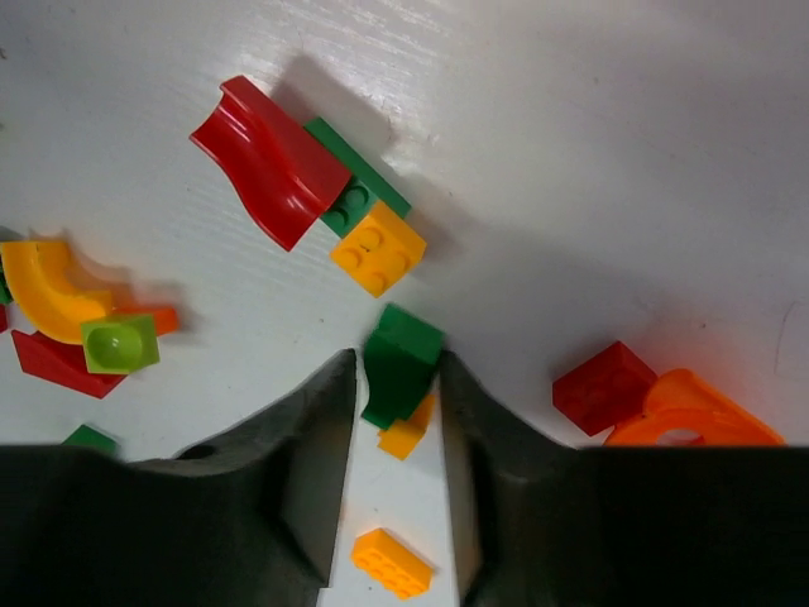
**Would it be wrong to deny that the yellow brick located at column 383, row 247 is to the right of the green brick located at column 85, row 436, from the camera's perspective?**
yes

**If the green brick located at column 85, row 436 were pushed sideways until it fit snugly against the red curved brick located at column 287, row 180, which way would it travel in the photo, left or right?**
right

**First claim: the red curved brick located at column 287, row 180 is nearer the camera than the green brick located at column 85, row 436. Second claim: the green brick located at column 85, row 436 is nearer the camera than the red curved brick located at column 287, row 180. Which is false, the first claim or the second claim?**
the second claim

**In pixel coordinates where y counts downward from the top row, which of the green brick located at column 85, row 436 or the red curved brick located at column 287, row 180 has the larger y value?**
the green brick

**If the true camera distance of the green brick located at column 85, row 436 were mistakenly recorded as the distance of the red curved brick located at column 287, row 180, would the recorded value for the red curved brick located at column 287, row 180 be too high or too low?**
too high

